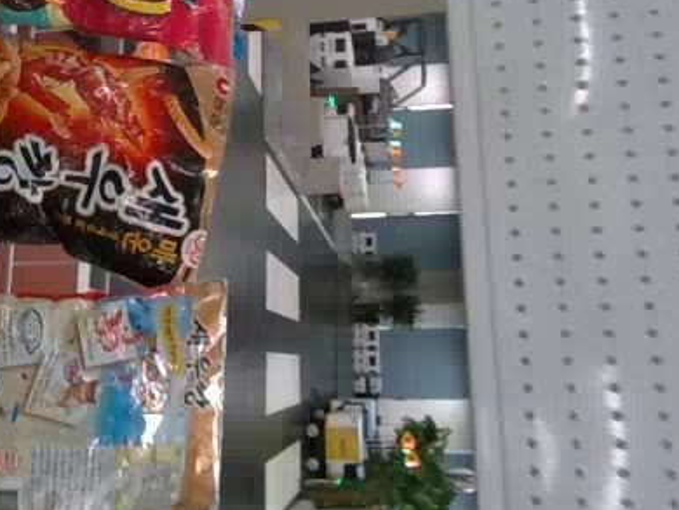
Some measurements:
Give a pixel on the beige bag, and its distance along the optical axis in meters.
Answer: [82, 409], 0.382 m
What depth would a depth sensor at the camera report for the spot at [61, 223]?
Answer: roughly 0.412 m
What is the true 3D distance from the black-orange bag located at [72, 154] to the spot at [481, 174]?
Answer: roughly 0.262 m
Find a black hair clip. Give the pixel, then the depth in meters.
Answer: no black hair clip in view
Say the depth of the perforated white panel located at [620, 201].
Answer: roughly 0.448 m
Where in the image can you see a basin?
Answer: not visible
